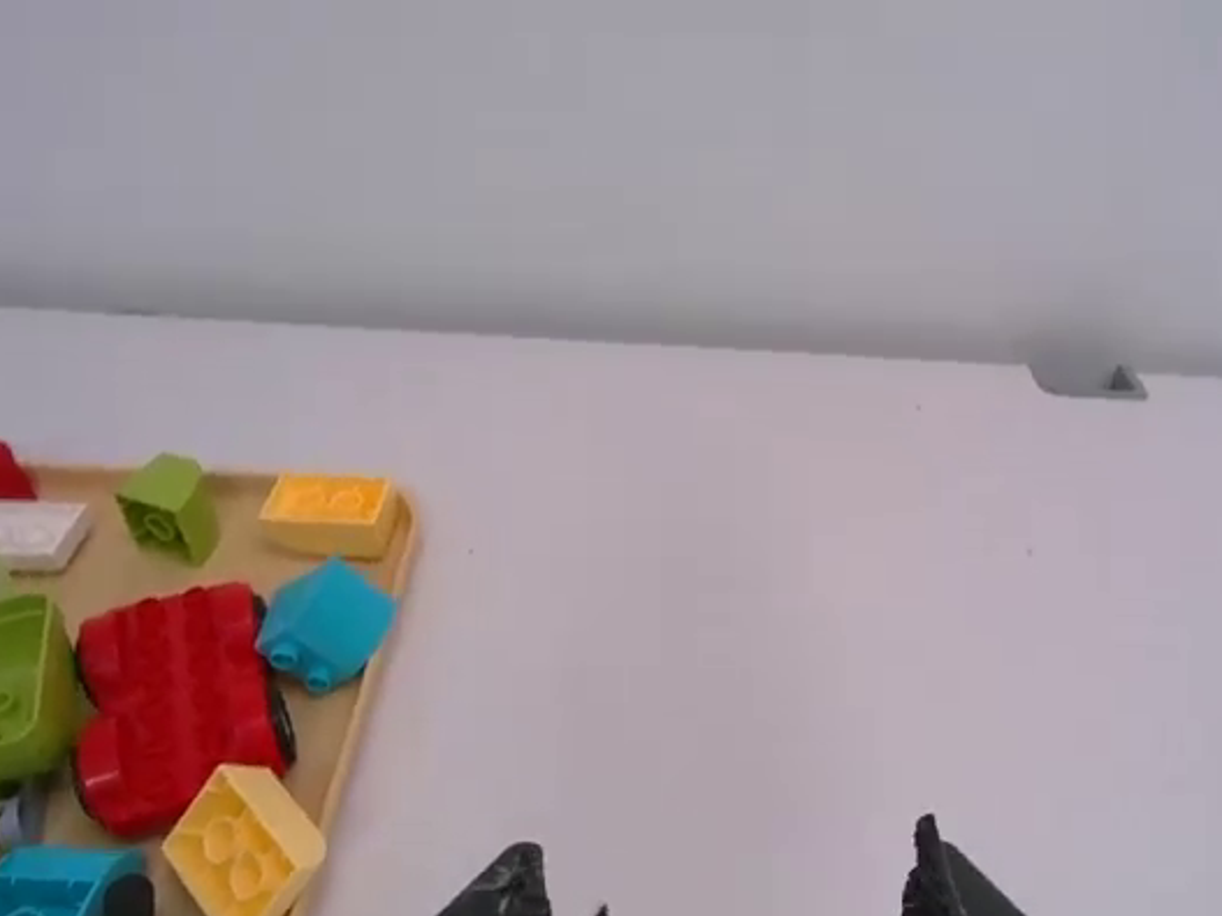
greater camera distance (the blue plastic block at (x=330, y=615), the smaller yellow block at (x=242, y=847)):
The blue plastic block
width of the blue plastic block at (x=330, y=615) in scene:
1.6 inches
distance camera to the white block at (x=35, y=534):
14.4 inches
